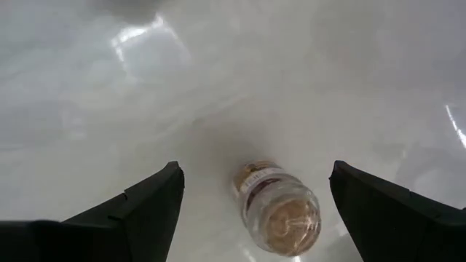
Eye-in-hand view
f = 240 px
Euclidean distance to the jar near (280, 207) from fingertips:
2.0 centimeters.
